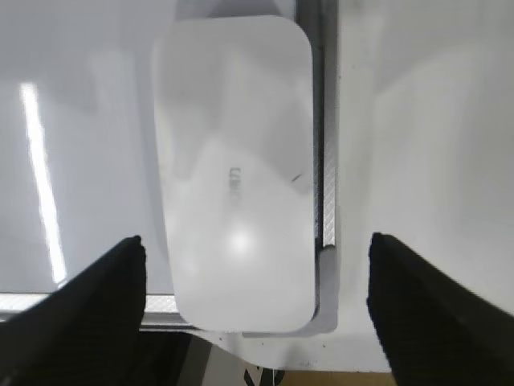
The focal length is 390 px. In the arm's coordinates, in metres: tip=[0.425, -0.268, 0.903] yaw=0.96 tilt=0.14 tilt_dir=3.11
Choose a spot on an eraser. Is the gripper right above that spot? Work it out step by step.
Eraser: pixel (233, 168)
Where the gripper would land: (260, 213)
Error right in the image: about -0.010 m
Error up in the image: about 0.018 m
Image right, in the arm's axes = (cos(yaw), sin(yaw)) = (cos(0.96), sin(0.96)) = (0.574, 0.819)
Image up, in the arm's axes = (-sin(yaw), cos(yaw)) = (-0.819, 0.574)
Move = error right * image right + error up * image up = -0.010 * (0.574, 0.819) + 0.018 * (-0.819, 0.574) = (-0.020, 0.002) m
Goal = tip + move = (0.425, -0.268) + (-0.020, 0.002) = (0.405, -0.266) m
Distance to move = sqrt((-0.020)^2 + 0.002^2) = 0.02010 m
Lined up (within 0.02 m)? 0.02010 >= 0.02, so no
